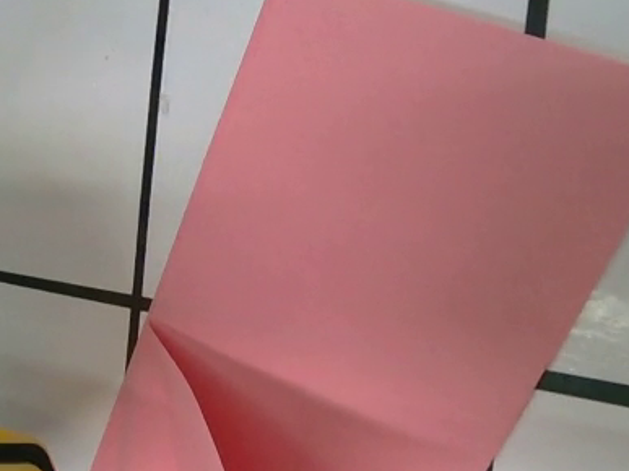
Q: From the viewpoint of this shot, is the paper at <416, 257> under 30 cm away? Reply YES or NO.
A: YES
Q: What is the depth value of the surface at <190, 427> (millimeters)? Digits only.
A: 166
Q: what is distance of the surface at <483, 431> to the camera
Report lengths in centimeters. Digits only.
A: 12.8
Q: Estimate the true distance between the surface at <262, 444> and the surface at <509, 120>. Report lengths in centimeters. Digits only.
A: 9.2
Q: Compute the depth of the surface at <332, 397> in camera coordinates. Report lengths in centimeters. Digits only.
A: 14.6
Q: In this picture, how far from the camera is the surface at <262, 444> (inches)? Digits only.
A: 6.1
